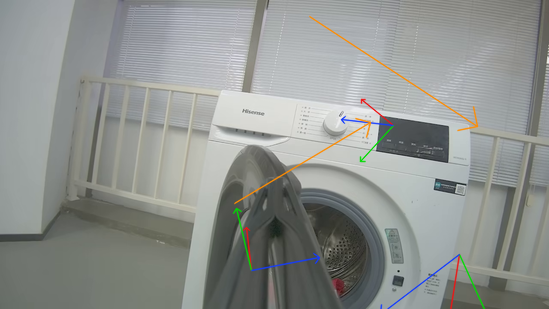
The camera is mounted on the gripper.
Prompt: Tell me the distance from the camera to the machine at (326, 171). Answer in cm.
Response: ~49 centimetres

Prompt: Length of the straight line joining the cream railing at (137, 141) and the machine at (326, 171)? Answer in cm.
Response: ~151 centimetres

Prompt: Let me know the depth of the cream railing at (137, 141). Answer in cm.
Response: ~150 centimetres

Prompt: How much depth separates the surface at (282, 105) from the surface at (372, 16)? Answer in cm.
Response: ~87 centimetres

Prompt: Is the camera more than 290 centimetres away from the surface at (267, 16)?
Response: no

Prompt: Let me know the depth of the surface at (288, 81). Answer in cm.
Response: ~146 centimetres

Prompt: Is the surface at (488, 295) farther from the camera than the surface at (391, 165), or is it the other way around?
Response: the surface at (488, 295)

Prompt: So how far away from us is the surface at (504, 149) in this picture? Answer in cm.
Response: ~123 centimetres

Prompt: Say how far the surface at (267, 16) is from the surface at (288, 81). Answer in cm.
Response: ~51 centimetres

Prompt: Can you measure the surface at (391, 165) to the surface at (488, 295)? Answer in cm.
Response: ~159 centimetres

